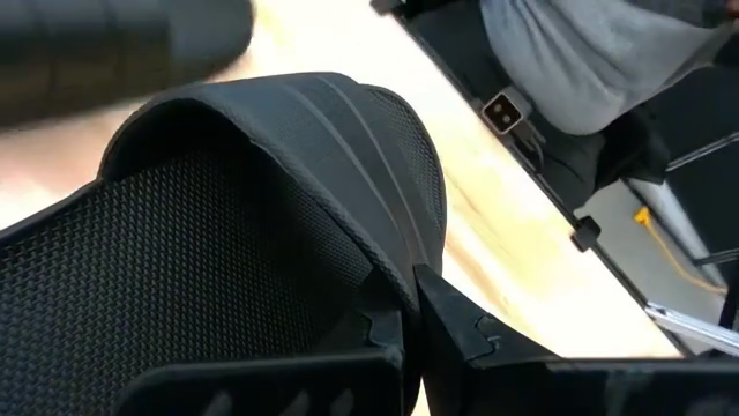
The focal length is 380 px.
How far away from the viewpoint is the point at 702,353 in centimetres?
43.5

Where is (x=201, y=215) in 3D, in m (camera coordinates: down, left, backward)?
(0.001, 0.062, -0.135)

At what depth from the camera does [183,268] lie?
0.128 m

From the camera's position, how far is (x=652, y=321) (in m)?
0.460

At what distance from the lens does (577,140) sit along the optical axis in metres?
0.846

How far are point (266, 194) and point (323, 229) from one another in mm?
26

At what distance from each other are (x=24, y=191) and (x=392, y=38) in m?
0.421

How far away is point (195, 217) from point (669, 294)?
6.454 feet

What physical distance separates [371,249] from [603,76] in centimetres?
83.5

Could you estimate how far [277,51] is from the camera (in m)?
0.423

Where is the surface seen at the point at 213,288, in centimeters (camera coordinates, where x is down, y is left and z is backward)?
(2.7, 5.6, -13.1)

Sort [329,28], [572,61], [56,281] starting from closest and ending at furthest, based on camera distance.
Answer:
[56,281]
[329,28]
[572,61]

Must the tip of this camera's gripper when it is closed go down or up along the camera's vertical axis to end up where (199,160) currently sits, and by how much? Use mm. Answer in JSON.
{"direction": "up", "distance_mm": 38}

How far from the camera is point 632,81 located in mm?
713

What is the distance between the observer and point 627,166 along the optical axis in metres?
0.898

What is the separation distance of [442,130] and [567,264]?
0.731 feet

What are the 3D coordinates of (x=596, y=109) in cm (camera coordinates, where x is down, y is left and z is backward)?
(-21.4, -46.4, -77.1)

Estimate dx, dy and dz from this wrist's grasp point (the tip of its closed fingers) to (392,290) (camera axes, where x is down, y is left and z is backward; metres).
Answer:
(-0.001, 0.006, 0.025)

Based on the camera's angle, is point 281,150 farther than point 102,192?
No

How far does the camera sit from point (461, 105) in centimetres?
49.4

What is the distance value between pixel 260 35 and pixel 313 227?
1.189 feet

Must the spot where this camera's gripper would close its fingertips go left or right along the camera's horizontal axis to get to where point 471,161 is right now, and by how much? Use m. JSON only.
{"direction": "right", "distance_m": 0.112}

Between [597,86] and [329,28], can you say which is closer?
[329,28]

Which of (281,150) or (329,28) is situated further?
(329,28)

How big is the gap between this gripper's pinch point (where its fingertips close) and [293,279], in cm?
5.2

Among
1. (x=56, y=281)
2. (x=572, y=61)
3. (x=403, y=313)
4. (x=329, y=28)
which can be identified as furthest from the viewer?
(x=572, y=61)

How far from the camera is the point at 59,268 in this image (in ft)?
0.375
